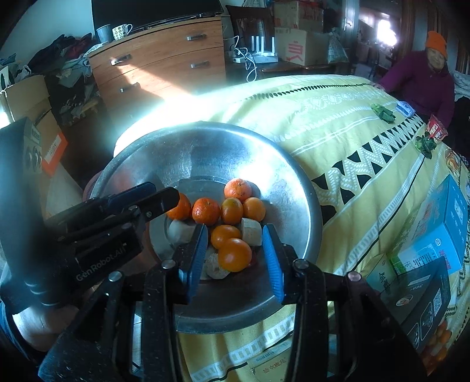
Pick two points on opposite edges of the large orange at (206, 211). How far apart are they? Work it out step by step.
Real size ≈ 3.7 cm
Endpoints: (192, 208), (219, 214)
Apparent size = √((219 - 192)² + (214 - 208)²) = 28 px
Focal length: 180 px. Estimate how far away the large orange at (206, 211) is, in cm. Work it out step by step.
Depth = focal length · real size / apparent size = 180 · 3.7 / 28 = 23.8 cm
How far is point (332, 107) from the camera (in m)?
0.464
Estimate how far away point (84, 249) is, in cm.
6.6
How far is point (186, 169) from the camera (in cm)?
29.6
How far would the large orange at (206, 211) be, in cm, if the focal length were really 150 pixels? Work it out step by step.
Depth = focal length · real size / apparent size = 150 · 3.7 / 28 = 19.8 cm
